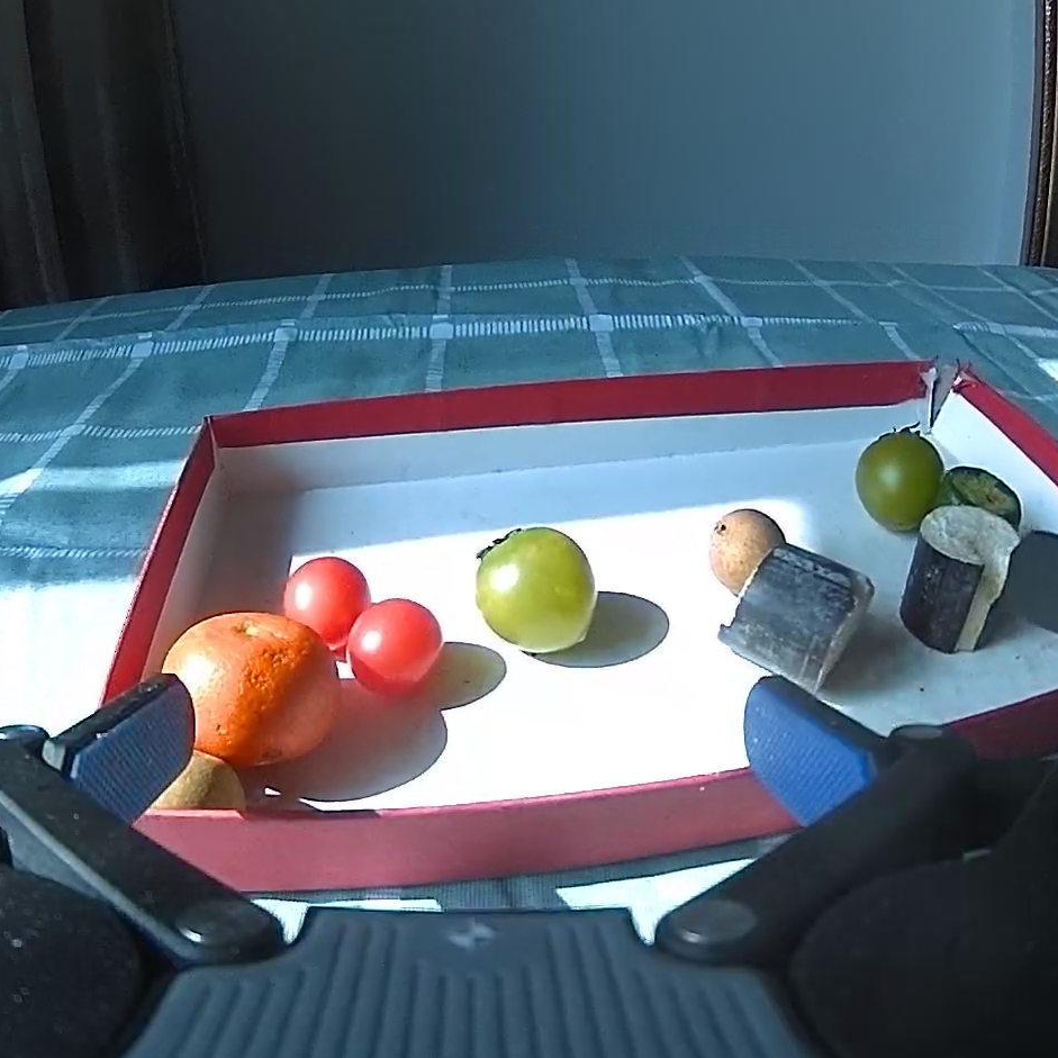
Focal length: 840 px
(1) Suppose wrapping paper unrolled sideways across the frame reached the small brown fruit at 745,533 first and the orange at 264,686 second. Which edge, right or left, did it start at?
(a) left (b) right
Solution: (b)
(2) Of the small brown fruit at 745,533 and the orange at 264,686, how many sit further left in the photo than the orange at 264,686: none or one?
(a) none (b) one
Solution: (a)
